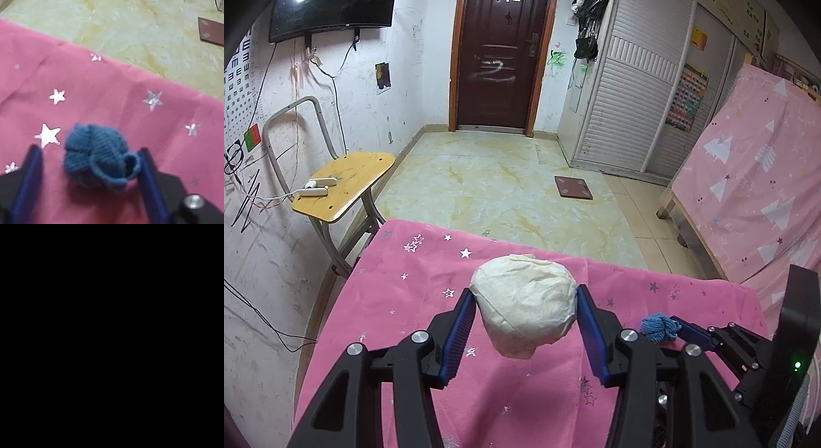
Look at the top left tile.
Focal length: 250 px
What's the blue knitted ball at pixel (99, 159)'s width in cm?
3.5 centimeters, roughly.

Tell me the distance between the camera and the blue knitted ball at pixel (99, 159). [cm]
10.8 centimeters.

